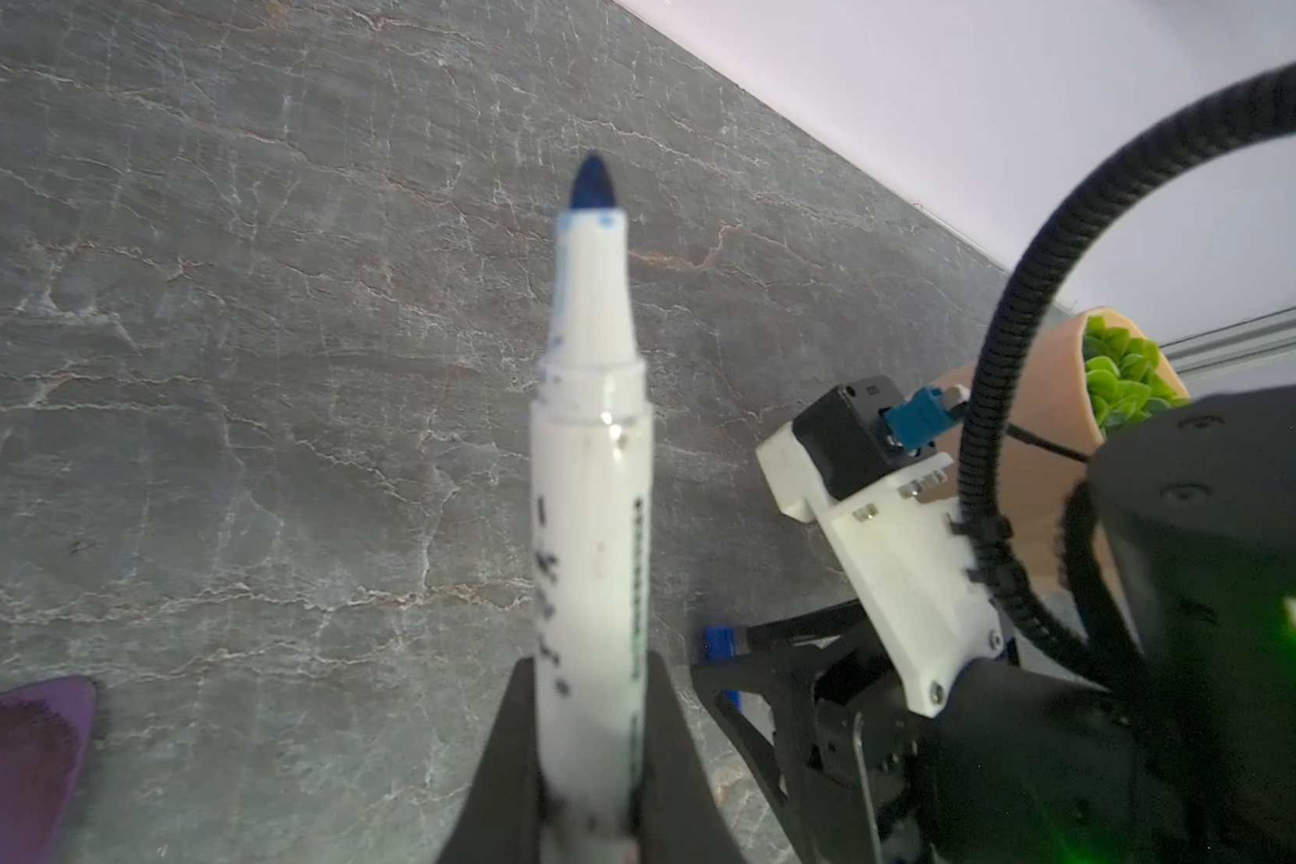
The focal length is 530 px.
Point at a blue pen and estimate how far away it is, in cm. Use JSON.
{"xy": [592, 497], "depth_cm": 5.3}
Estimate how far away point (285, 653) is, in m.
0.181
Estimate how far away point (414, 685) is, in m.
0.195
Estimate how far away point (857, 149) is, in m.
0.447
